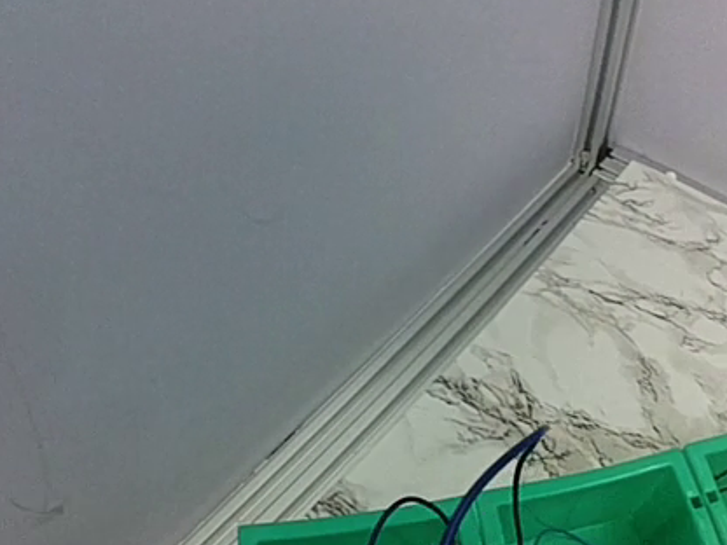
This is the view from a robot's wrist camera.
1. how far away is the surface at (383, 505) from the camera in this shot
It's 14.2in away.
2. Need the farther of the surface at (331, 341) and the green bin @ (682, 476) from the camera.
It's the surface at (331, 341).
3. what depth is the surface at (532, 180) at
It's 22.8in away.
